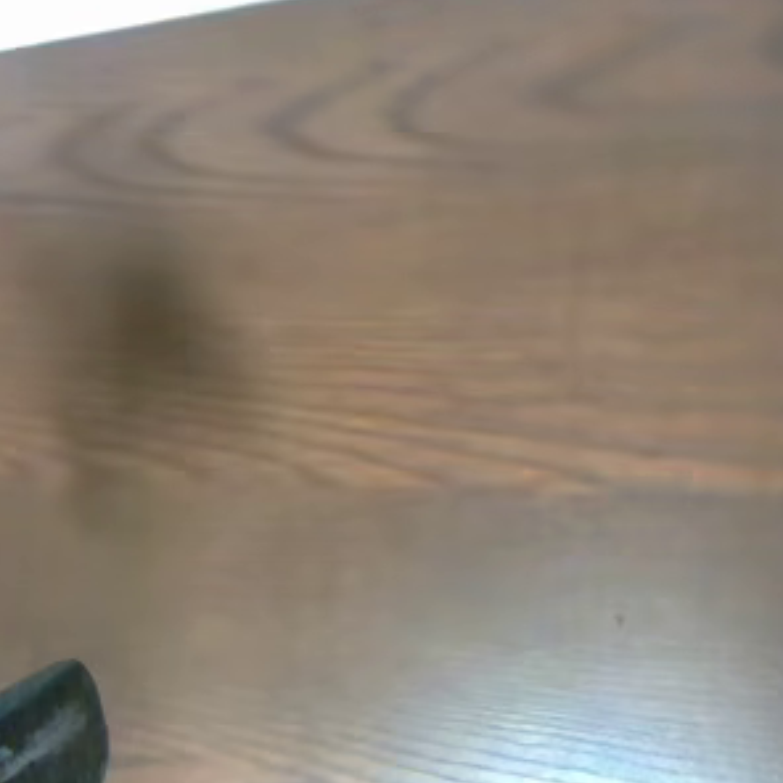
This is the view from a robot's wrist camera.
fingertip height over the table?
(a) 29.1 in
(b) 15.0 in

(b) 15.0 in

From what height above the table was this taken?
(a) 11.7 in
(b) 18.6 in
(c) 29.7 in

(b) 18.6 in

